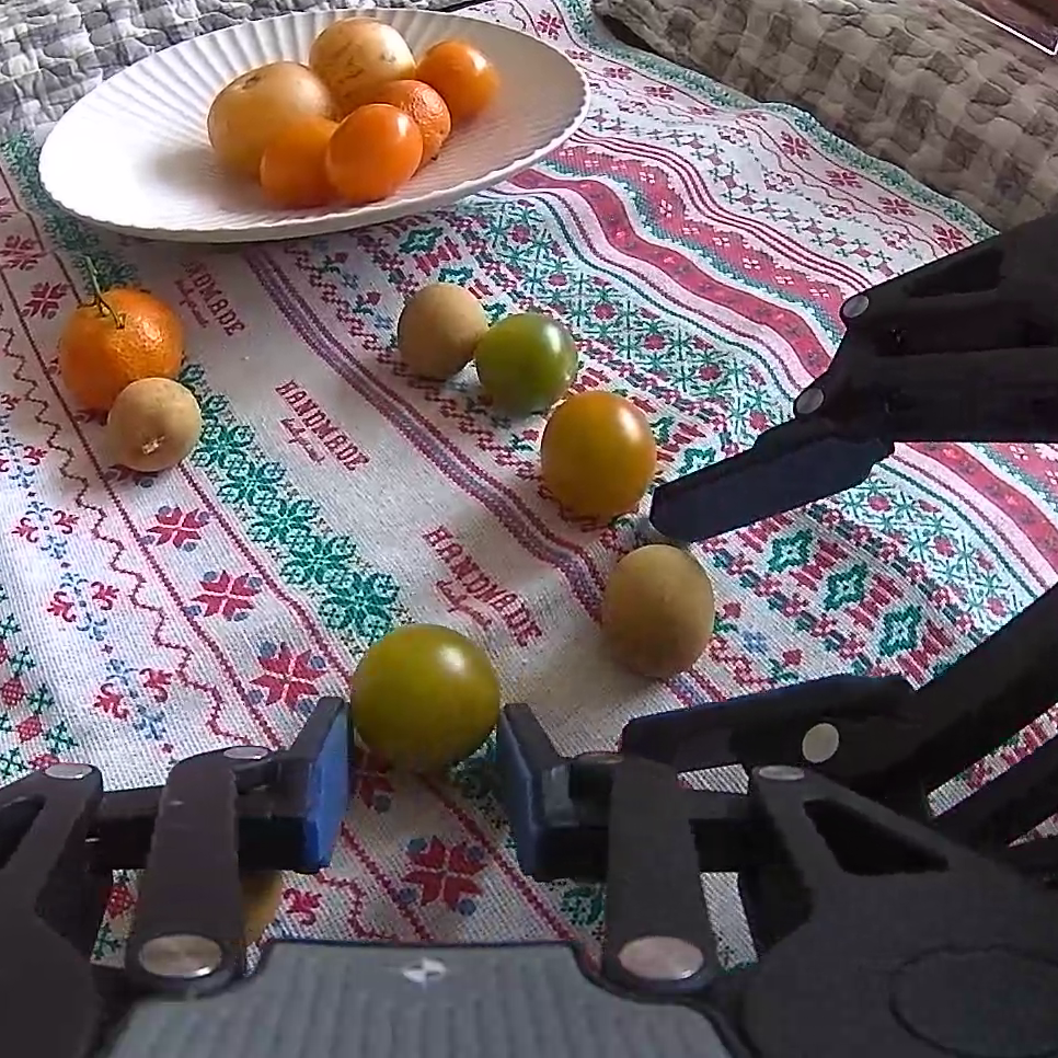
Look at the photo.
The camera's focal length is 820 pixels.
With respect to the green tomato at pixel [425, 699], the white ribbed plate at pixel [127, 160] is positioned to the left in the frame.
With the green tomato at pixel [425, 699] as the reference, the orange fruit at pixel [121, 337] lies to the left in the picture.
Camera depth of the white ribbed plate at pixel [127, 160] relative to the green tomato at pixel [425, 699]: farther.
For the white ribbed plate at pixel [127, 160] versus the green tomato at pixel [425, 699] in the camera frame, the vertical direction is up.
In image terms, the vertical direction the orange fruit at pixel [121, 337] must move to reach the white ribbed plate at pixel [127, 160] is up.
